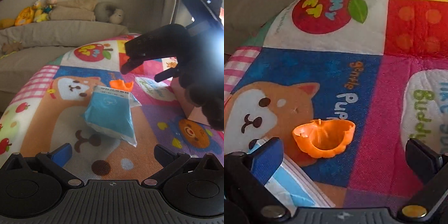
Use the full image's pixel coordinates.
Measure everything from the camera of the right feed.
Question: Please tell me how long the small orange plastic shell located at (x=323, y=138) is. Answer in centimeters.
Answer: 5.5

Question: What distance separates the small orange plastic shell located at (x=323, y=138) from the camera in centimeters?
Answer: 22.6

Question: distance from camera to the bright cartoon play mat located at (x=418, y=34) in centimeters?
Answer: 32.6

